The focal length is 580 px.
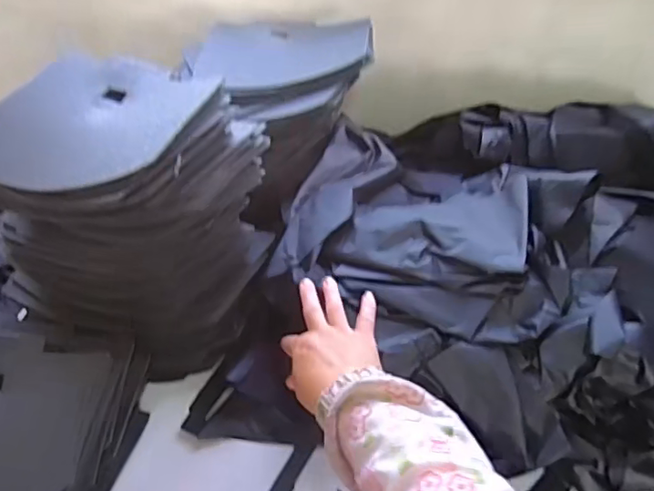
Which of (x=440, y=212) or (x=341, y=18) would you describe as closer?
(x=440, y=212)

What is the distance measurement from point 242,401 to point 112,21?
2.398 ft

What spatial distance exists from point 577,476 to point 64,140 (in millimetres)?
581

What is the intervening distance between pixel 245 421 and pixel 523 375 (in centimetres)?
29.1

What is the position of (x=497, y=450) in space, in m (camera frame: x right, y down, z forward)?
(0.158, 0.195, 0.558)

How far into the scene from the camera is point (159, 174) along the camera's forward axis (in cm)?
48.4

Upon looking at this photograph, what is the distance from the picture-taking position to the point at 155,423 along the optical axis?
0.614m

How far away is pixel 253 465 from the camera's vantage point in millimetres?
598

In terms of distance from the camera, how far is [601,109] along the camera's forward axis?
2.722 feet

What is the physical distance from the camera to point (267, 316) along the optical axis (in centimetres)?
68.2

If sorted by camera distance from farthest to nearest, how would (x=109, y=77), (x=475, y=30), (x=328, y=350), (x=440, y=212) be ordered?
(x=475, y=30) > (x=440, y=212) > (x=109, y=77) > (x=328, y=350)

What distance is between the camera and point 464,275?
0.608 meters

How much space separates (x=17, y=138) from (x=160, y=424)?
336 mm

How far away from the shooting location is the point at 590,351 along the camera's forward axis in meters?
0.545

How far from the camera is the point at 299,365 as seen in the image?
0.519 metres

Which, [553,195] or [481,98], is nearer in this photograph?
[553,195]

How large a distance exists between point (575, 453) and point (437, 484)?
0.847 feet

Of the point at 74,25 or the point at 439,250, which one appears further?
the point at 74,25

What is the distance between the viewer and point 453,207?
679mm

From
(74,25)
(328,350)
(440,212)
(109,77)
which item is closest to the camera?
(328,350)

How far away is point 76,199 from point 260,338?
27.6 cm

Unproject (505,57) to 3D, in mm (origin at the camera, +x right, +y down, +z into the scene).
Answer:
(251, -268, 903)

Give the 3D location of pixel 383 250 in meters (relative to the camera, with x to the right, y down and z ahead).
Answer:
(0.057, 0.008, 0.640)
